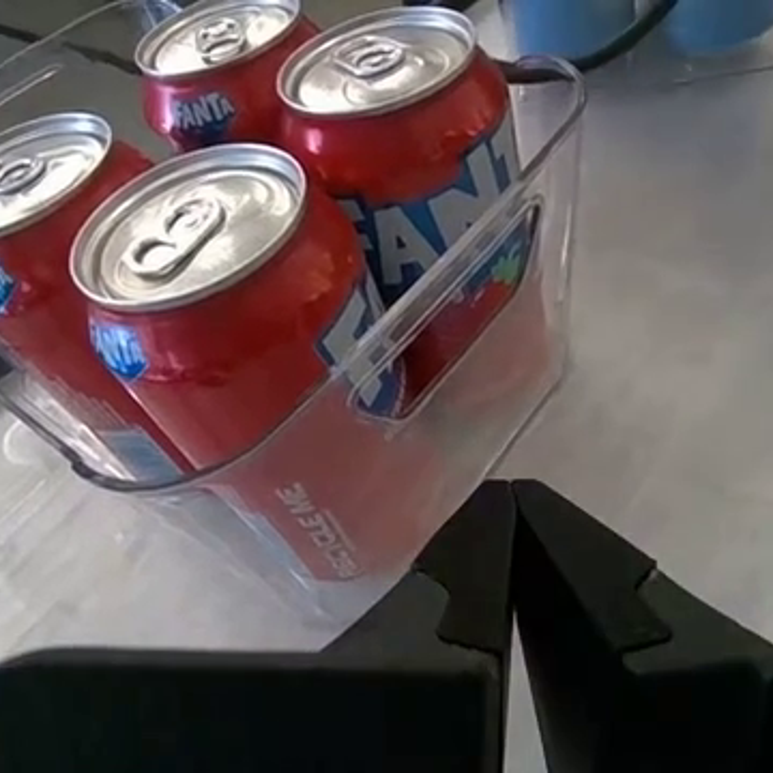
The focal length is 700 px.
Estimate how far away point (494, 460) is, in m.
0.244
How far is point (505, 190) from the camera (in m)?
0.188
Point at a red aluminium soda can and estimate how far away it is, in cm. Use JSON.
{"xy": [224, 282], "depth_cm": 13.5}
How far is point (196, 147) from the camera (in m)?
0.206
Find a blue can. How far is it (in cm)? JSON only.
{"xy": [720, 33], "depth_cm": 36.2}
